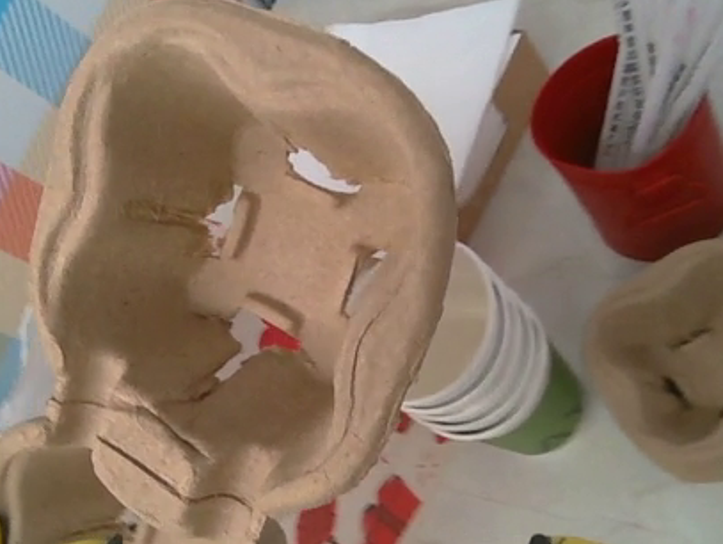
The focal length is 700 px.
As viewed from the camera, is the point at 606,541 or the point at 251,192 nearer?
the point at 251,192

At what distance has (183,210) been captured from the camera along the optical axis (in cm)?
18.5

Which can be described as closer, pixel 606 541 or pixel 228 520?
pixel 228 520

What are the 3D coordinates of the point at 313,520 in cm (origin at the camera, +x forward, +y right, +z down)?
(41.5, -2.9, 15.1)

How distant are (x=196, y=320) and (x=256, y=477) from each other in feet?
0.177

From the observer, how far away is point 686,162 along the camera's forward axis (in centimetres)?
39.1

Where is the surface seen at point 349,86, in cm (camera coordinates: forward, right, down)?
(13.4, -0.3, -3.5)

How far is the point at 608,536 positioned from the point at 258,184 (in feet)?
1.122

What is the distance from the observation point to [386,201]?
0.171 metres

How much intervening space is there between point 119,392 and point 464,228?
41.7cm

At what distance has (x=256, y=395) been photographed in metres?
0.178

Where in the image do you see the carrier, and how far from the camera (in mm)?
[235, 290], 194 mm

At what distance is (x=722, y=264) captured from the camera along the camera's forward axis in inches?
14.46

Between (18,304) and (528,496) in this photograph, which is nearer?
(528,496)

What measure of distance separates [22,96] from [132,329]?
27.09 inches

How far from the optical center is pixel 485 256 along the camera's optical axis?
21.86 inches

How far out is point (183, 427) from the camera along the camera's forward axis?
0.163m

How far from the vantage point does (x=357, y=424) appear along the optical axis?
0.139 m
